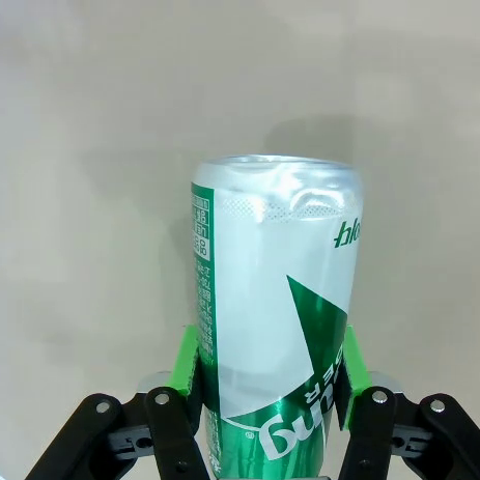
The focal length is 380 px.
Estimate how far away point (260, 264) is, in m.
0.098
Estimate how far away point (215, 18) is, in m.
0.147
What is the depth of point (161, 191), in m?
0.171
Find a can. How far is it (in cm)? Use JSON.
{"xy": [278, 218], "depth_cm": 9.4}
